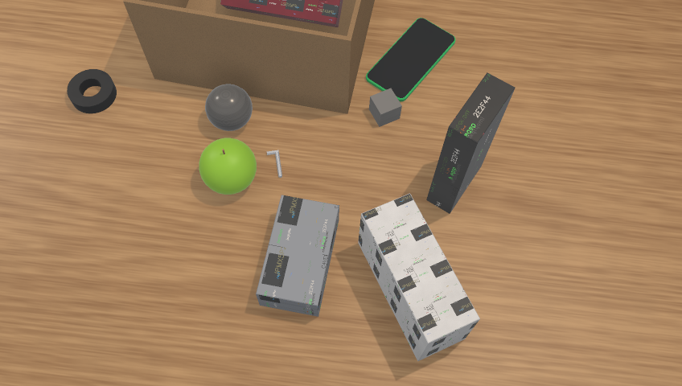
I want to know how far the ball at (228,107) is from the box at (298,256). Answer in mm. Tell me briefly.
237 mm or so.
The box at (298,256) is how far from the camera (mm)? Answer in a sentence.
It's roughly 839 mm from the lens.
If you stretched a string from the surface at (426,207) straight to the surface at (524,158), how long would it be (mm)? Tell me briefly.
167 mm or so.
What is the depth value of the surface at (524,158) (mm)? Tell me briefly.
Somewhere near 963 mm.
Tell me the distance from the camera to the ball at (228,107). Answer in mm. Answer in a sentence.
It's about 921 mm away.
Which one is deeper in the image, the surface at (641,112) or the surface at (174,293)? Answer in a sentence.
I think the surface at (641,112).
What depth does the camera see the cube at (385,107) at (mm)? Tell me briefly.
Roughly 957 mm from the viewpoint.
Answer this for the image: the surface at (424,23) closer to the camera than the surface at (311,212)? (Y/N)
N
